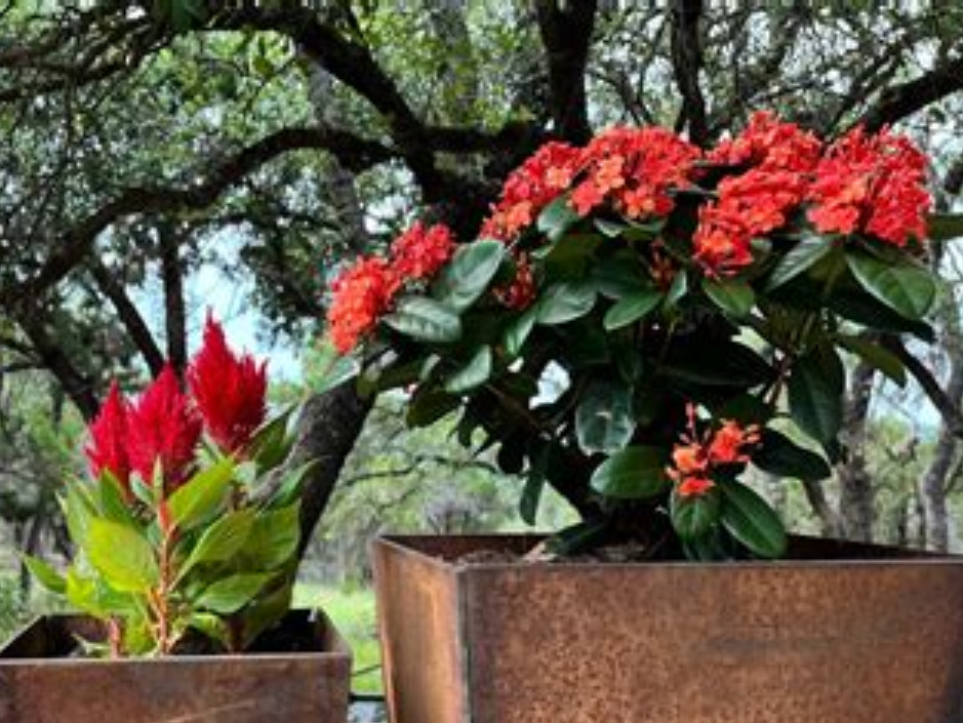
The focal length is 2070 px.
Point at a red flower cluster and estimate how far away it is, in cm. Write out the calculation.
Location: (179, 416)
Edge pixels: (90, 466), (266, 370)
Size in the image = sqrt((266 - 90)**2 + (466 - 370)**2) = 200 px
Physical size ~ 11.2 cm
Distance = focal length * physical size / size in the image = 2070 * 11.2 / 200 = 115.9 cm
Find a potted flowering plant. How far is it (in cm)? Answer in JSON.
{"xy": [675, 601], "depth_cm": 110.7}
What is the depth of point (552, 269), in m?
1.112
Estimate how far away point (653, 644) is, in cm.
111.0
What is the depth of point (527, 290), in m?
1.135
